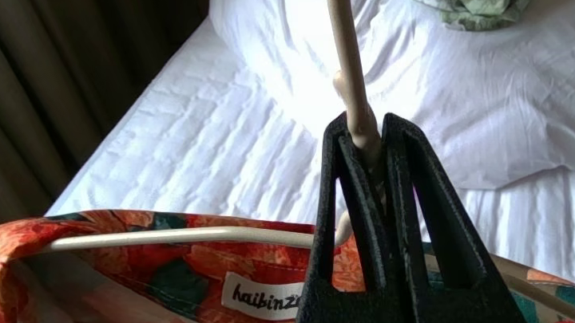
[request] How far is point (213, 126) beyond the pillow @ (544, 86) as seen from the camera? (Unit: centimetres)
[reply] 29.2
